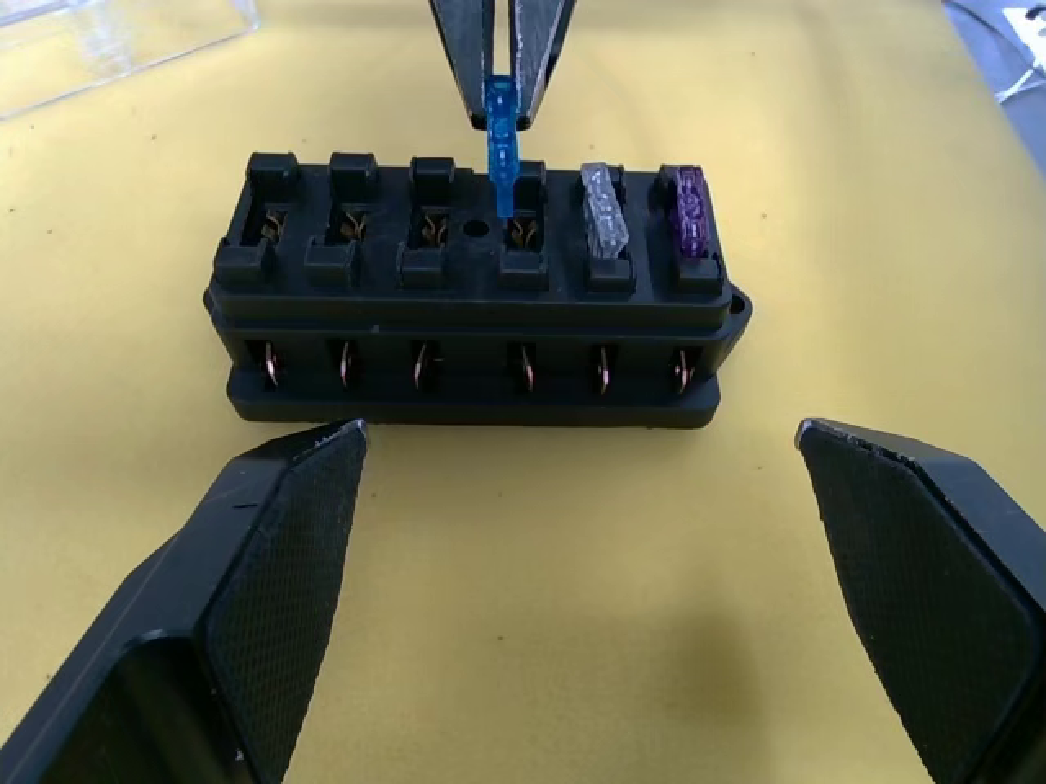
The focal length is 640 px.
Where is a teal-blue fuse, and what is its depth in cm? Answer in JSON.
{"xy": [505, 146], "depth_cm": 10.2}
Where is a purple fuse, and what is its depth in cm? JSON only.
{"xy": [688, 208], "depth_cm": 11.1}
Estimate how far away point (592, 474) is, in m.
0.120
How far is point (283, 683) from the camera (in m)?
0.067
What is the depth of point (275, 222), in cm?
11.8
